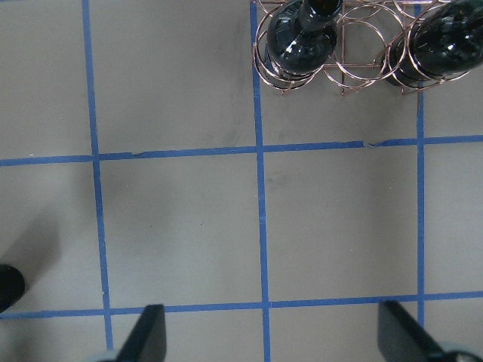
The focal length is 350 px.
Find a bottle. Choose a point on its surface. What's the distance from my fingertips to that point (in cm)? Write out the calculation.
Where the fingertips would meet: pixel (269, 309), depth ≈ 16.0 cm
Bottle: pixel (303, 30), depth ≈ 30.7 cm
Ahead = object depth - fingertip depth = 30.7 - 16.0 = 14.7 cm
Right of the fingertips ≈ 3.9 cm
Down from the fingertips ≈ -19.1 cm
Total distance = sqrt(ahead^2 + right^2 + down^2) = sqrt(14.7^2 + 3.9^2 + (-19.1)^2) = 24.4 cm
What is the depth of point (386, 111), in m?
0.51
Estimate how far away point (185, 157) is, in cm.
51.7
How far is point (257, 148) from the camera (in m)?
0.52
